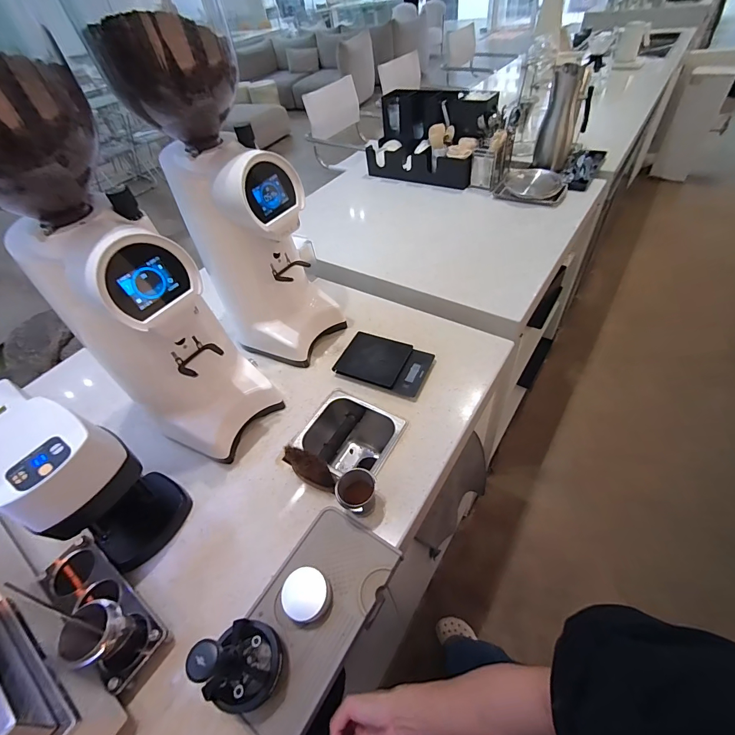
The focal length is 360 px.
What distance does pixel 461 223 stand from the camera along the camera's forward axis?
42.89 inches

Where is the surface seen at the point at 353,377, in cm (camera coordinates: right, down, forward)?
(-2.8, 2.1, 74.3)

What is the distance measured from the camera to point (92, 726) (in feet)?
1.359

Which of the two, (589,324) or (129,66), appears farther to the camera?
(589,324)

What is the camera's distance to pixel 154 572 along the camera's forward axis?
21.80 inches

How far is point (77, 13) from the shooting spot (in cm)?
141.7

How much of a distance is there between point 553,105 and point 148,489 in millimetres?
1401

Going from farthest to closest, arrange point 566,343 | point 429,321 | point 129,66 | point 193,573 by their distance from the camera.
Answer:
point 566,343 > point 429,321 > point 193,573 > point 129,66

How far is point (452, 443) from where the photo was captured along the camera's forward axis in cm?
63.8

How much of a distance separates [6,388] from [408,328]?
2.224 ft

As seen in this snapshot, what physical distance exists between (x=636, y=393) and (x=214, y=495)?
1524 mm

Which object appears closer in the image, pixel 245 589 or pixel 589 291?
pixel 245 589

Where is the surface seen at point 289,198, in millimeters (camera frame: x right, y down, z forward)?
(-133, -288, 617)

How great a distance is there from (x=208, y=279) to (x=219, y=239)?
9.9 centimetres

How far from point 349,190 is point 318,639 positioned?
1306 millimetres

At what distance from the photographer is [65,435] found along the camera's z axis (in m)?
0.434

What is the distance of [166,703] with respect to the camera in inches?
17.91

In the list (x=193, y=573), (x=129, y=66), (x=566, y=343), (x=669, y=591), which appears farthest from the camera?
(x=566, y=343)

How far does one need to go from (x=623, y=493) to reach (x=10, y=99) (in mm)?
1698

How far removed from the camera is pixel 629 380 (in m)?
1.435

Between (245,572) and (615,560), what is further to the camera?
(615,560)

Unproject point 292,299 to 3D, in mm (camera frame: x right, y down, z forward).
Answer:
(-164, -149, 791)

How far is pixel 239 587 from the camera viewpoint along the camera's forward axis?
1.769ft
